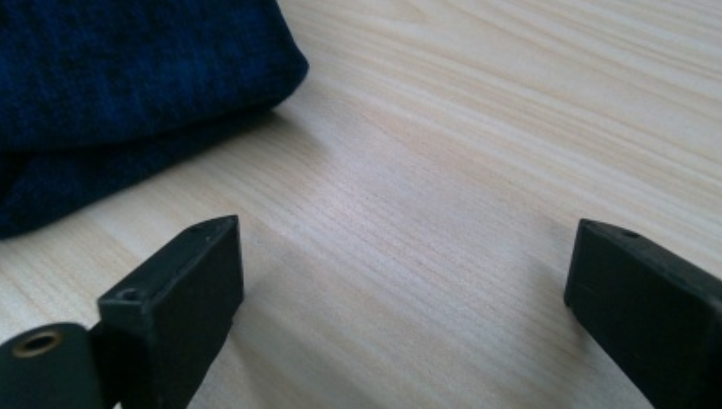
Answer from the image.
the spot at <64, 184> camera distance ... 12 cm.
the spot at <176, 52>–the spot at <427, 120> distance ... 8 cm.
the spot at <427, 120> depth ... 13 cm.
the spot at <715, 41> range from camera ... 15 cm.
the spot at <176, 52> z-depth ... 12 cm.
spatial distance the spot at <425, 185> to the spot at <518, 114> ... 4 cm.
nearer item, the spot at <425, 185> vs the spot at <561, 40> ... The spot at <425, 185>.
